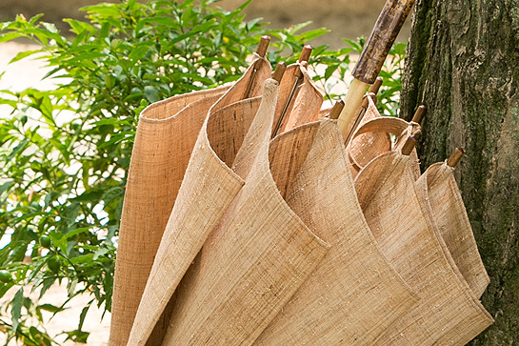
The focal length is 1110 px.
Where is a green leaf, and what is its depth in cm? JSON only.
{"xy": [16, 308], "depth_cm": 124.6}
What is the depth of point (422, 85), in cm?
108.6
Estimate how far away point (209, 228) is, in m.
0.884
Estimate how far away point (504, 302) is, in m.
0.989
